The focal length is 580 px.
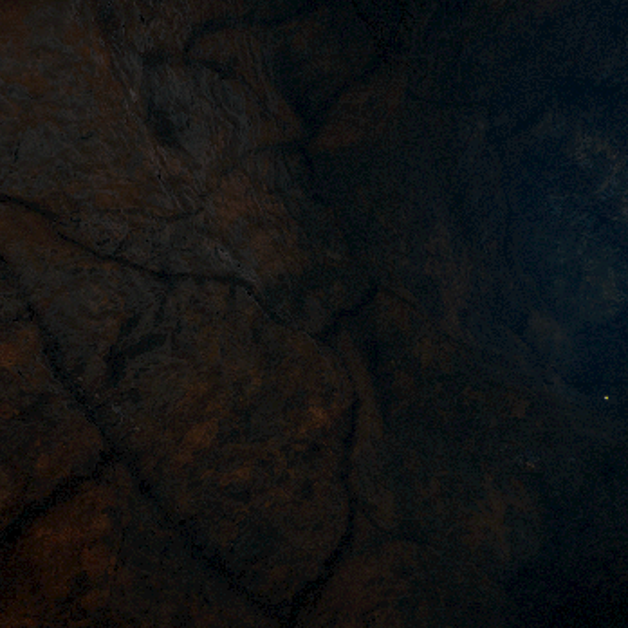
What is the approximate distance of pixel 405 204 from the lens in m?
6.56

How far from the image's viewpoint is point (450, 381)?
17.5ft

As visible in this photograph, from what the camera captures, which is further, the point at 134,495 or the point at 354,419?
the point at 354,419

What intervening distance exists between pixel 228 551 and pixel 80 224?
6.70ft

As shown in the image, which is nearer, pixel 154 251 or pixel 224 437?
pixel 224 437

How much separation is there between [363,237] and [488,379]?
1823mm

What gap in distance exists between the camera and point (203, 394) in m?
3.51

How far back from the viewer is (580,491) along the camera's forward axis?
4.70 meters

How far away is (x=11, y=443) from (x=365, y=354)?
297cm

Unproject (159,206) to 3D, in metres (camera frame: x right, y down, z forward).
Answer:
(-0.99, -0.65, 3.92)

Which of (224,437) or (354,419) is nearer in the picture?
(224,437)

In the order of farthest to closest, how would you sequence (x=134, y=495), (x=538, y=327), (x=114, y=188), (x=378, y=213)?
(x=538, y=327)
(x=378, y=213)
(x=114, y=188)
(x=134, y=495)

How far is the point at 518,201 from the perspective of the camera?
977cm

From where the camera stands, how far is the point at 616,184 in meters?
9.08

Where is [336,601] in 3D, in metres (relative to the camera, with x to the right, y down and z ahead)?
(0.13, 1.61, 3.01)

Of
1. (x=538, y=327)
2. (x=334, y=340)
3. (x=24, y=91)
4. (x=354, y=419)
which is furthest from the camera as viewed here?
(x=538, y=327)

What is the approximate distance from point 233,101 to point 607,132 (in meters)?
6.52

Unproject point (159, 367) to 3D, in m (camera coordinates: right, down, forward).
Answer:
(-0.92, 0.33, 3.47)

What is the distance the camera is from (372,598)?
311 centimetres

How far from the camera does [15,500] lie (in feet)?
8.38

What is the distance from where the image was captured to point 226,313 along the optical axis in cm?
397

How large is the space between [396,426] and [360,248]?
1.79 meters

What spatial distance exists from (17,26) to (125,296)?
1.42 metres
